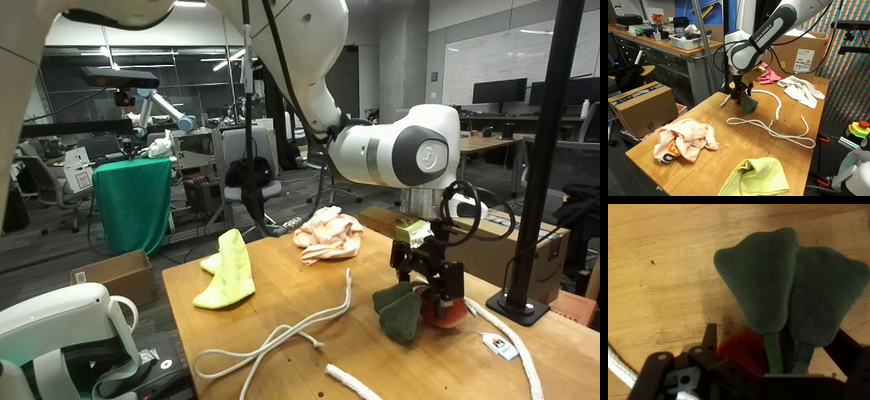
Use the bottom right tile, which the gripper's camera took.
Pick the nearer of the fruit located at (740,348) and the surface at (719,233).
the fruit located at (740,348)
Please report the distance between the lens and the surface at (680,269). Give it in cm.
roughly 20 cm
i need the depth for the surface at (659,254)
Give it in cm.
roughly 20 cm
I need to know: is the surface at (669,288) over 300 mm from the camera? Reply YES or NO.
NO
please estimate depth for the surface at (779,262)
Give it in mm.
roughly 129 mm
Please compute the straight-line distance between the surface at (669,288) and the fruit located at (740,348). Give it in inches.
roughly 4 in
